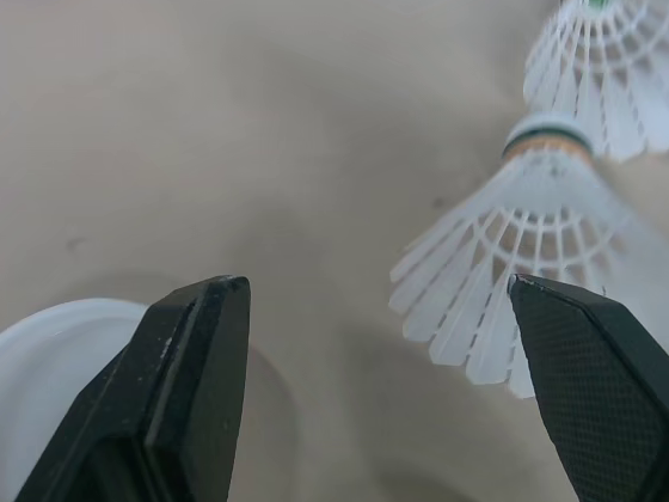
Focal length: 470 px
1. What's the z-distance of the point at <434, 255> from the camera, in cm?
14.0
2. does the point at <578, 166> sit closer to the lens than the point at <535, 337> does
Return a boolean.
false
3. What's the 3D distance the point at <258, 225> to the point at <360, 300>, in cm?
3.7
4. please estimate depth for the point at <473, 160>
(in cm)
15.6
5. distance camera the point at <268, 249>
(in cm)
13.6
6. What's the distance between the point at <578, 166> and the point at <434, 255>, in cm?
5.1
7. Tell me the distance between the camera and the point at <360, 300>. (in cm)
13.2
